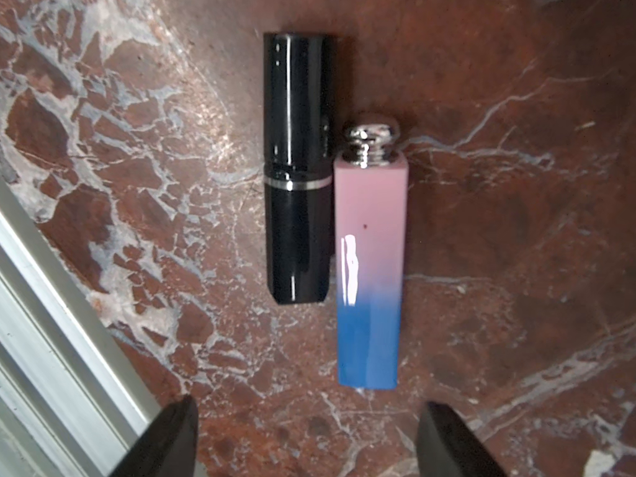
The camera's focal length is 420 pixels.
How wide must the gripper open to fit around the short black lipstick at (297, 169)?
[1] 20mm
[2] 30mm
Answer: 1
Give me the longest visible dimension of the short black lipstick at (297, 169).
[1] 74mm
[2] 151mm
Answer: 1
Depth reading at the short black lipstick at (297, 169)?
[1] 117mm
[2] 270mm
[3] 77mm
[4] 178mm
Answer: 1
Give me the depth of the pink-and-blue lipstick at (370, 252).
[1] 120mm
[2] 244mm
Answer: 1
